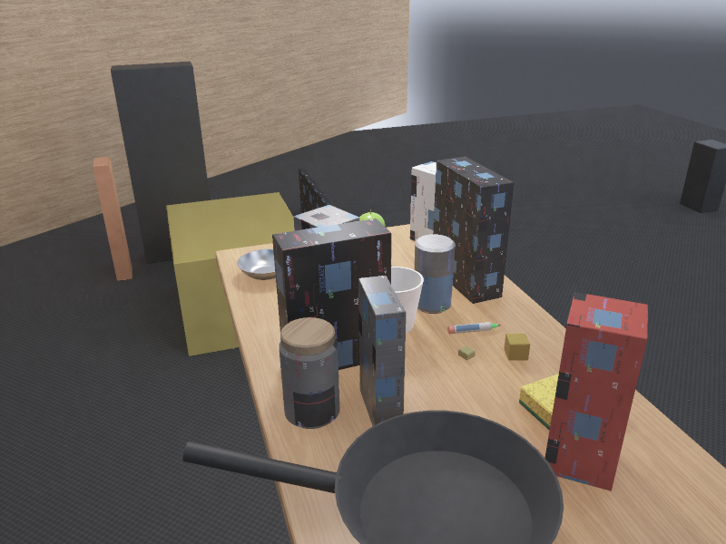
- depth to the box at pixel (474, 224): 1043 mm.
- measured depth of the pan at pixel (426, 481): 728 mm.
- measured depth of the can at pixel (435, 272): 1029 mm.
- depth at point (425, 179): 1253 mm.
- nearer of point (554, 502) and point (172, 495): Point (554, 502).
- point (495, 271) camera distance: 1085 mm.
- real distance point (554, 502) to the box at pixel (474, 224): 501 mm.
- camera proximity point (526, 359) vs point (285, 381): Point (285, 381).
